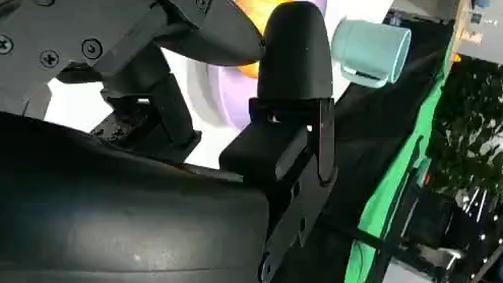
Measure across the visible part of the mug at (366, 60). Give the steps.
True size ≈ 8.6 cm
Edges: (362, 84), (374, 23)
Size in pixels = √((374 − 362)² + (84 − 23)²) = 62 px
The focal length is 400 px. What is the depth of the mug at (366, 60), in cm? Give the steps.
Depth = focal length × true size ÷ size in pixels = 400 × 8.6 ÷ 62 = 55.5 cm
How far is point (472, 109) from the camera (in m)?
3.570
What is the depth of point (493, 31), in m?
2.148
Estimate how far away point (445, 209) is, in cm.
284.6
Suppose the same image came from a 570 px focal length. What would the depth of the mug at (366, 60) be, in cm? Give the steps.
Depth = focal length × true size ÷ size in pixels = 570 × 8.6 ÷ 62 = 79.1 cm
